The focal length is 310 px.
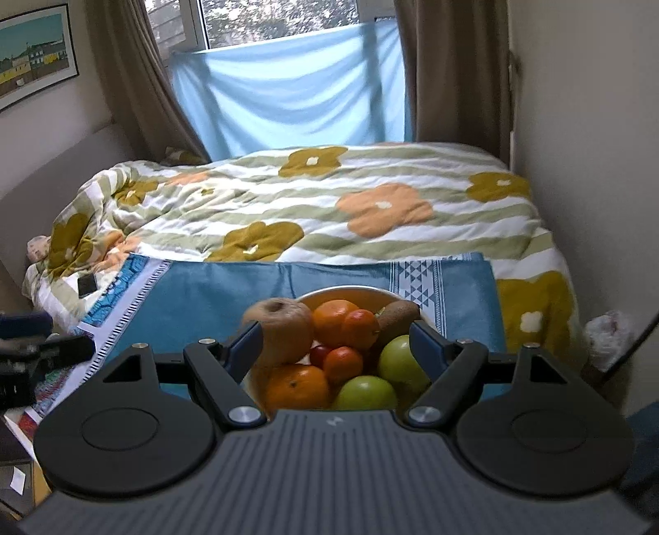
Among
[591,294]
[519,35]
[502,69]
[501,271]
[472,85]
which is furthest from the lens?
[472,85]

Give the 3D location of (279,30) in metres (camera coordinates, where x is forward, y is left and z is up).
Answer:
(1.267, 0.278, 1.165)

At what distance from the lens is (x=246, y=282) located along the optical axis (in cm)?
44.7

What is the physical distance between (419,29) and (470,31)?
0.232 m

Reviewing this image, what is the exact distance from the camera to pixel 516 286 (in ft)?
1.883

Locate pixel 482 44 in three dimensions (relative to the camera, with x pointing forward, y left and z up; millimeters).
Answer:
(1001, -656, 927)

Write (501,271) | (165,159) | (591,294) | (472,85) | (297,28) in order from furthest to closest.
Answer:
1. (165,159)
2. (297,28)
3. (472,85)
4. (591,294)
5. (501,271)

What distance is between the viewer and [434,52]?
107.6 cm

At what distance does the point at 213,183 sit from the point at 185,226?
0.894ft

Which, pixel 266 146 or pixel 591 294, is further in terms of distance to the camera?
pixel 266 146

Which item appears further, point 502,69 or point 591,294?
point 502,69

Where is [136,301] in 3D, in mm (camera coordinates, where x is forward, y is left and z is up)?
(445, 338, -81)

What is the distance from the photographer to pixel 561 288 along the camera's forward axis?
1.727ft

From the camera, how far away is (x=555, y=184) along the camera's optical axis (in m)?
0.869

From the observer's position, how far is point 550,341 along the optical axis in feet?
1.563

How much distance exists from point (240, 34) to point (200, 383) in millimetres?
1785

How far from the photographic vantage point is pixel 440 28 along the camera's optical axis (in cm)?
99.2

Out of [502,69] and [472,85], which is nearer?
[502,69]

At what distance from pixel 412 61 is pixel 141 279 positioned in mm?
1376

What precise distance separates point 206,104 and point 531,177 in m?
1.735

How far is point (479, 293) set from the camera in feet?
1.172

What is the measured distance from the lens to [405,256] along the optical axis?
739mm

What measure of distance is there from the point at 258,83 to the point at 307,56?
0.310 m
